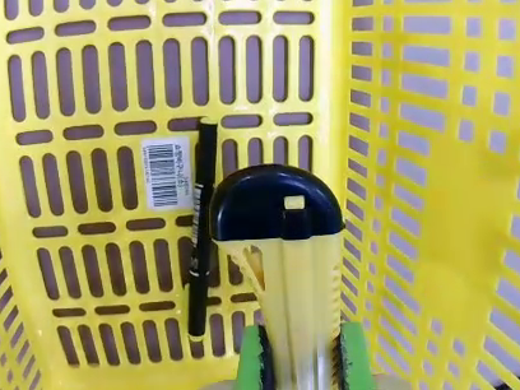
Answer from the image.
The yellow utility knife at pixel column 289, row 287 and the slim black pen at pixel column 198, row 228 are 5 inches apart.
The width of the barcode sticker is 1 inch.
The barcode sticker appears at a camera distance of 9 inches.
